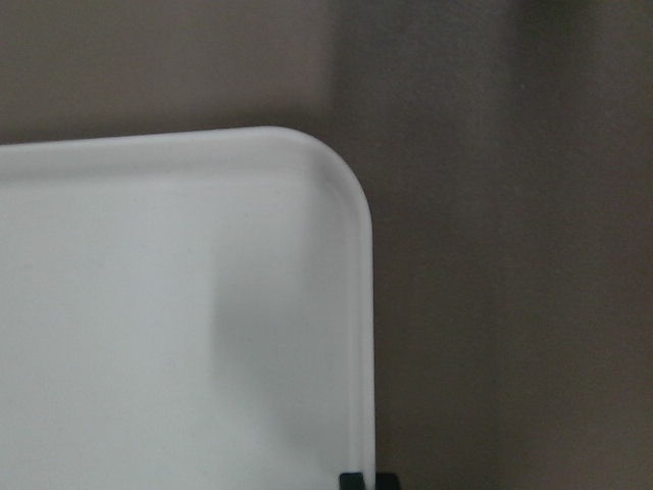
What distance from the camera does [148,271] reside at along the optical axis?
182 millimetres

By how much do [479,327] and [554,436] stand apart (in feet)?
0.148

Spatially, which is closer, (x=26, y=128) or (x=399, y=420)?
(x=399, y=420)

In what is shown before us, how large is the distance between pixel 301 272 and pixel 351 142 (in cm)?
5.1

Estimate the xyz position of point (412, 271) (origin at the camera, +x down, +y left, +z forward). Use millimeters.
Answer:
(10, -31, 171)

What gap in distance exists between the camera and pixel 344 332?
0.171m

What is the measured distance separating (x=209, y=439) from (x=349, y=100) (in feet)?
0.449

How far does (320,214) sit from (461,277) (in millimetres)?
55

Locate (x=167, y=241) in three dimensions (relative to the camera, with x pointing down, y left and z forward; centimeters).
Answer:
(-0.1, 6.1, 18.1)

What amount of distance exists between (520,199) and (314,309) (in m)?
0.083

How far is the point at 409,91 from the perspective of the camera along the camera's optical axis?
0.171 m

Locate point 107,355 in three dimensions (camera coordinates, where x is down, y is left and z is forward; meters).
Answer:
(0.043, 0.085, 0.183)

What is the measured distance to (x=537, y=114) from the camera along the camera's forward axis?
16.5 centimetres

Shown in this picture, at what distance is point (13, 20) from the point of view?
0.196 m

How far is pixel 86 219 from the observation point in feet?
0.608

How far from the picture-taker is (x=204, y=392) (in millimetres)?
178

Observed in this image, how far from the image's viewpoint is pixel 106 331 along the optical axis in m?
0.183

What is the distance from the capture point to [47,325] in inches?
7.32

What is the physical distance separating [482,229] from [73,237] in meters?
0.156
